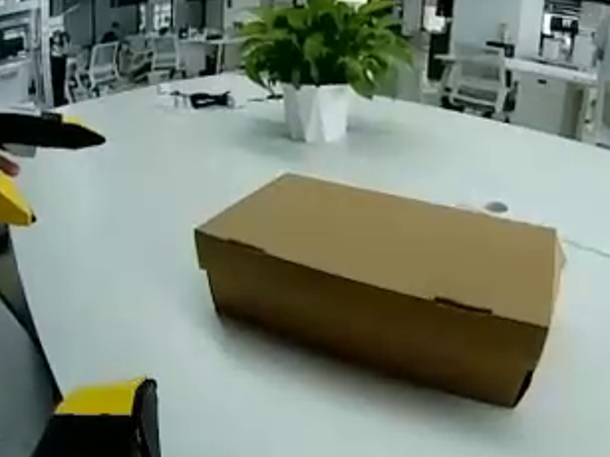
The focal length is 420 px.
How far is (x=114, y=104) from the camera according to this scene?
1.436 meters

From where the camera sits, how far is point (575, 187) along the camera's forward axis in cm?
65.2

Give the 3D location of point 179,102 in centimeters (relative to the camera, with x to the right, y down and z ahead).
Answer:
(-42.5, -39.8, 129.6)

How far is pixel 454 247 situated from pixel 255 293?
0.175 meters

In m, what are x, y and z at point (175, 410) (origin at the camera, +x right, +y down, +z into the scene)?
(-0.109, 0.143, 0.304)

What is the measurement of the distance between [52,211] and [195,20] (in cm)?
697.4

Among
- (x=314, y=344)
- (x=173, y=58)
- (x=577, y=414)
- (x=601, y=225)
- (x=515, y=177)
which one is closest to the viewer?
(x=577, y=414)

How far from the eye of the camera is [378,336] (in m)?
0.314

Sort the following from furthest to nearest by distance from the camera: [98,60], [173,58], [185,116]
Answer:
[173,58] > [98,60] > [185,116]

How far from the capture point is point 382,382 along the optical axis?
323mm

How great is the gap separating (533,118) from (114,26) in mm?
6393

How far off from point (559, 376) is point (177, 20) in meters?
7.432

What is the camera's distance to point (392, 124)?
3.412 feet

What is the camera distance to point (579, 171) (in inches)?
28.68

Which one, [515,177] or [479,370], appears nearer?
[479,370]

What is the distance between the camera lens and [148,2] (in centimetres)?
602.1

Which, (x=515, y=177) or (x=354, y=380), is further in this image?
(x=515, y=177)

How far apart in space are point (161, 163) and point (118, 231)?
280 millimetres

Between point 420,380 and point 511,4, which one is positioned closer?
point 420,380

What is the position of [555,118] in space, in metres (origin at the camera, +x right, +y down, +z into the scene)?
(1.890, -0.848, 2.720)

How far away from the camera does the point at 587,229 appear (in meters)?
0.514

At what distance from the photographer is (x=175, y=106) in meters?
1.286

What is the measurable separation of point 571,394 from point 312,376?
217 mm
